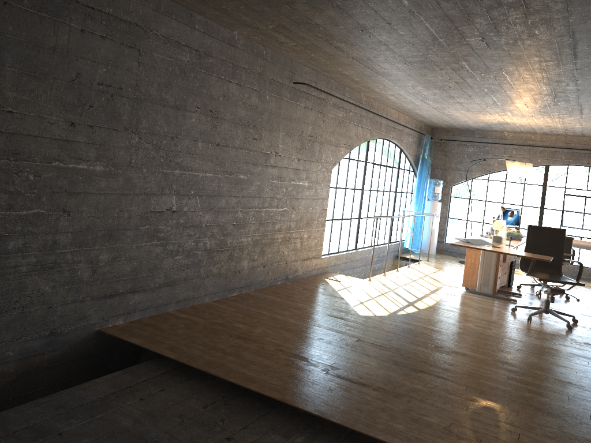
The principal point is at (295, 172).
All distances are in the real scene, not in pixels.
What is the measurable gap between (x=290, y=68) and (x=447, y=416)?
378cm

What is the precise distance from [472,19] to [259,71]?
86.1 inches

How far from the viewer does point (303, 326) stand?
171 inches

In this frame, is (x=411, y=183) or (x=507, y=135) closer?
(x=507, y=135)

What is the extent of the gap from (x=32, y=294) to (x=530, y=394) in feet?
10.9

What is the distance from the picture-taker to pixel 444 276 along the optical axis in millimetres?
7681

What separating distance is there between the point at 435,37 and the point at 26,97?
301 centimetres

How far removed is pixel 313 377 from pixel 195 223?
179 centimetres

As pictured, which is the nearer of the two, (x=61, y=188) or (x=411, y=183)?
(x=61, y=188)

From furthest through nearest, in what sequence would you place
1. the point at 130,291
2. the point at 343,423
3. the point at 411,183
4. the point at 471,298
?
the point at 411,183
the point at 471,298
the point at 130,291
the point at 343,423

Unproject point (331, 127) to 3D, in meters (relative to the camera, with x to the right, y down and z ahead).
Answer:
(0.46, -0.58, 6.56)

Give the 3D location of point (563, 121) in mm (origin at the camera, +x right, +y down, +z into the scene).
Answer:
(4027, -754, 7669)

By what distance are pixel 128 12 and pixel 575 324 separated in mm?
5458

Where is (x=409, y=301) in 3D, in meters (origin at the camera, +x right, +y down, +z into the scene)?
(1.28, 1.46, 5.74)

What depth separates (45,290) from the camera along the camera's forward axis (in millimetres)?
3303

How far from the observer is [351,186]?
32.2 m

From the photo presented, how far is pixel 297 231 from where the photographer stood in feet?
19.9

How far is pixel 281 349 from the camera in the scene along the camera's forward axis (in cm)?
372

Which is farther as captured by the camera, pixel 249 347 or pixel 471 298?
pixel 471 298

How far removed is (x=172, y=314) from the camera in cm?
424

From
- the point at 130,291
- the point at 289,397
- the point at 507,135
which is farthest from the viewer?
the point at 507,135

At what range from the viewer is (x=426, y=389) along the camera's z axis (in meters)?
3.31

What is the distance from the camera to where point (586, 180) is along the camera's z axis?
20424 millimetres
